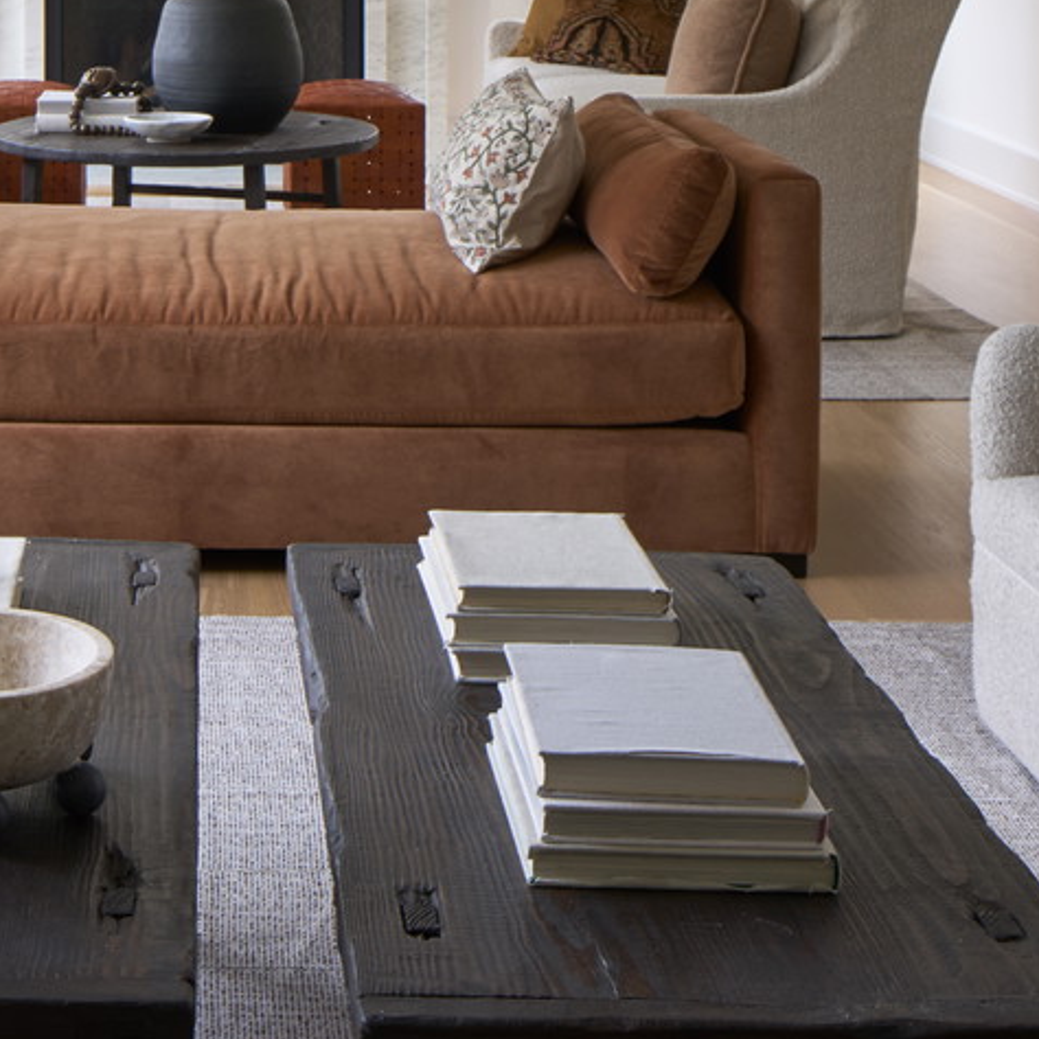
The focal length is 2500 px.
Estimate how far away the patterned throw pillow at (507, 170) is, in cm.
400.0
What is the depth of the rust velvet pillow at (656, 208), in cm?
381.6
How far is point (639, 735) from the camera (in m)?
1.903
